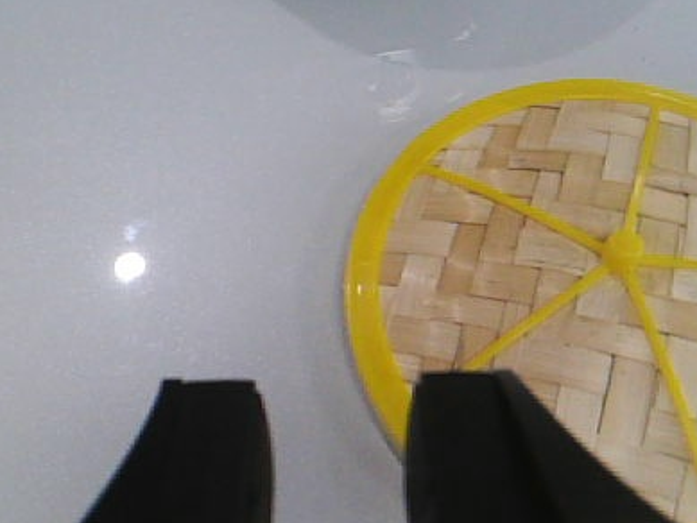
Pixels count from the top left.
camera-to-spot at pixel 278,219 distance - 16.6 inches
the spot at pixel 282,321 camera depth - 15.6 inches
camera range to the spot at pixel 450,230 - 15.0 inches
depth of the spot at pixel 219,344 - 15.4 inches
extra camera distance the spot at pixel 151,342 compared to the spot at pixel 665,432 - 2.2 inches
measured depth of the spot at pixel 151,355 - 15.4 inches
